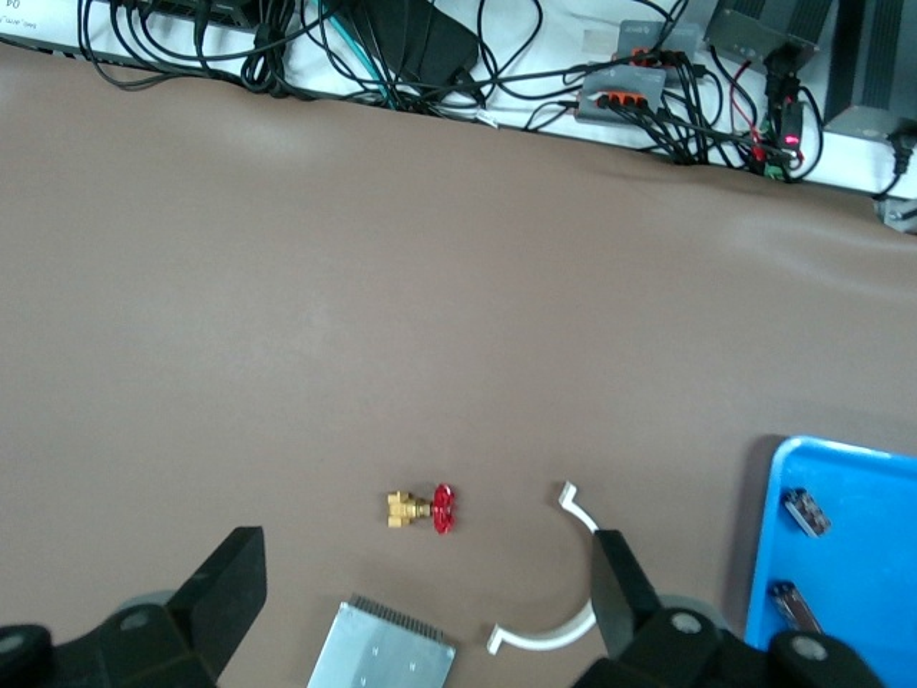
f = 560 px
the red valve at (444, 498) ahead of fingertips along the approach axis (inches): 16.4
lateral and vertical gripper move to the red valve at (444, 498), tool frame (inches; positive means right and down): [-0.4, 5.2]
